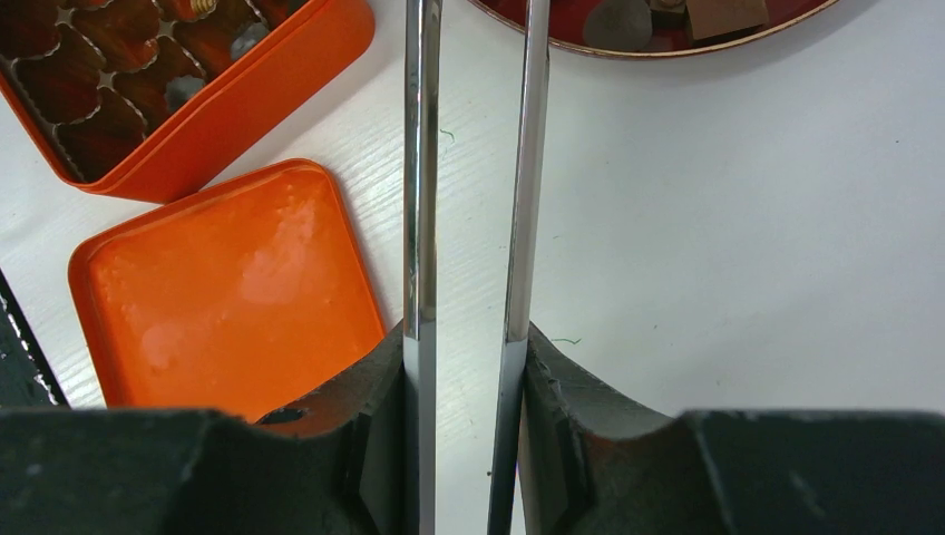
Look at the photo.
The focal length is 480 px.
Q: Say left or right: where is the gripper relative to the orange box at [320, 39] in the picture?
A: right
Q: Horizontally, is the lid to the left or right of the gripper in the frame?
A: left
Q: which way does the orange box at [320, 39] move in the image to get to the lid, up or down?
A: down
